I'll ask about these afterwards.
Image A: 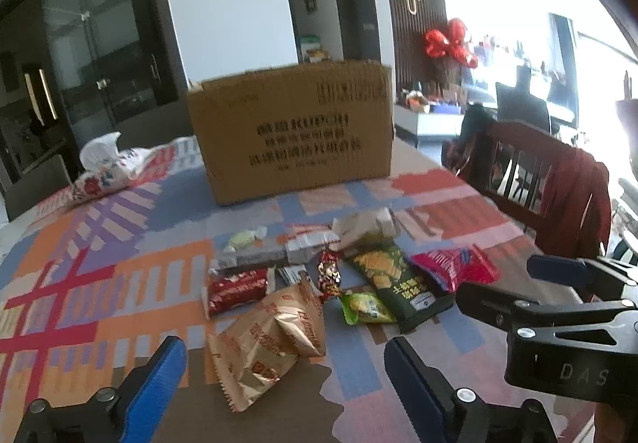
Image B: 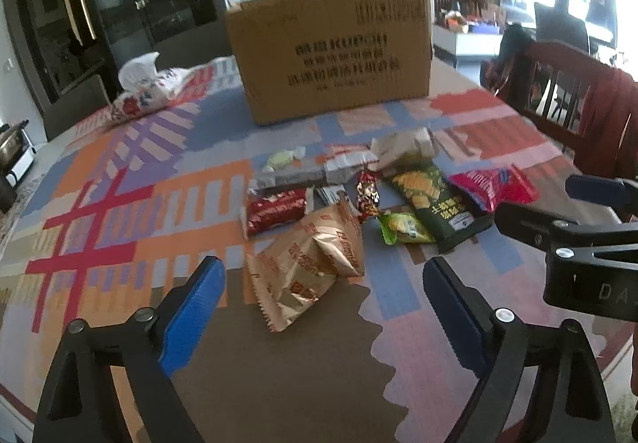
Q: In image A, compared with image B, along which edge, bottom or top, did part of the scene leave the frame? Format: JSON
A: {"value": "bottom"}
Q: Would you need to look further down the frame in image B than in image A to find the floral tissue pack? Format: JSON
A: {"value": "no"}
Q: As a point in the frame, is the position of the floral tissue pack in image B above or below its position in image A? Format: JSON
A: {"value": "above"}
